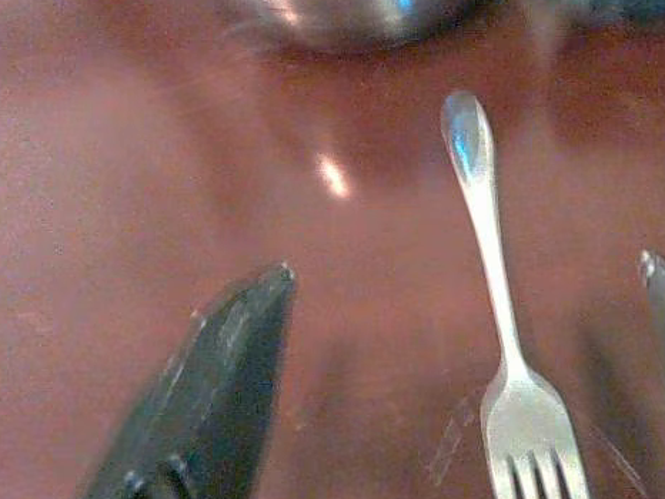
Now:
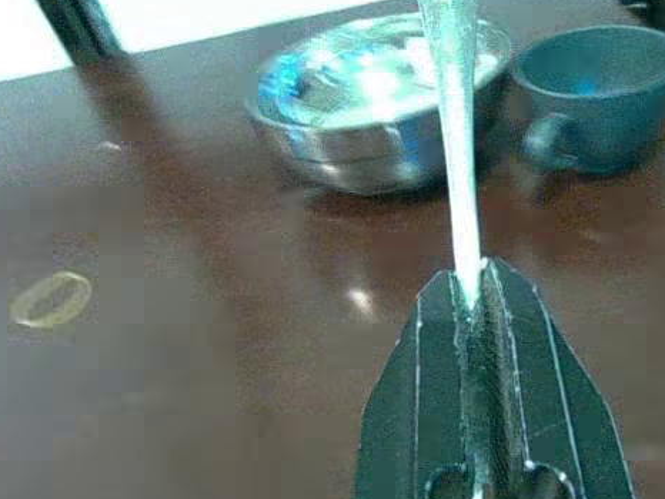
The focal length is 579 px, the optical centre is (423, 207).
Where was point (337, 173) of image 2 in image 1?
[294, 21]
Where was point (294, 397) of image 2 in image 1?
hidden
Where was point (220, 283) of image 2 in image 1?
[144, 167]
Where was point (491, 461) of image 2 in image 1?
on the gripper
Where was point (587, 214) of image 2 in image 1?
[634, 87]
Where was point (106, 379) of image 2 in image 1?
out of view
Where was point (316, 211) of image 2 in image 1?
[270, 71]
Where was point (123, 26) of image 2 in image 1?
out of view
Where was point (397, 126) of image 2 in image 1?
out of view
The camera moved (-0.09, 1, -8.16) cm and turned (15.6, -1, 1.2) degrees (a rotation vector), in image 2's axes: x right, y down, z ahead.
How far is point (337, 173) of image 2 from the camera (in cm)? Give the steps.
Match in image 1: (294, 21)
Lens distortion: small
With the camera's turn undone = (294, 21) rotated by (-15.6, 1, -1.2) degrees = (308, 187)
Shift in x = 308 - 337 = -29 px
Pixels from centre = 308 - 423 = -115 px
Depth = (focal length * move right - pixels from centre * move ahead) / shift = (579 * (-0.09) - (-115) * (-8.16)) / (-29) = (-52.11 - 938.4) / (-29) = -990.51 / (-29) = 34.2 cm
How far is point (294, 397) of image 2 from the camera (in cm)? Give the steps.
Match in image 1: hidden, so can't triangulate
Estimated depth ~ 25.9 cm
